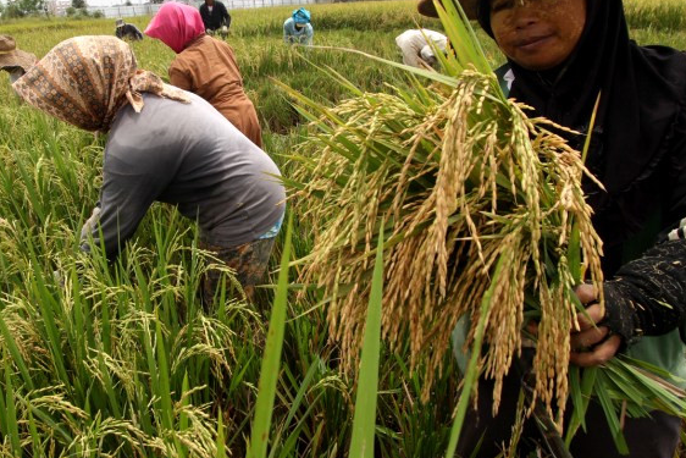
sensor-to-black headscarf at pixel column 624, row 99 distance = 921 millimetres
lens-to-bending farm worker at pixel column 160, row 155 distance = 1556 millimetres
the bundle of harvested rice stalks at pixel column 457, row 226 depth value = 681 millimetres
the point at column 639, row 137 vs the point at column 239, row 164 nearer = the point at column 639, row 137
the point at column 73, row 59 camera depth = 1554 millimetres
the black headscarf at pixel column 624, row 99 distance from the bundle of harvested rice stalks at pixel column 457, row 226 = 444 millimetres
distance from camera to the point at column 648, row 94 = 913 millimetres
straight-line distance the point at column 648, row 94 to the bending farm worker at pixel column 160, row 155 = 1132 millimetres
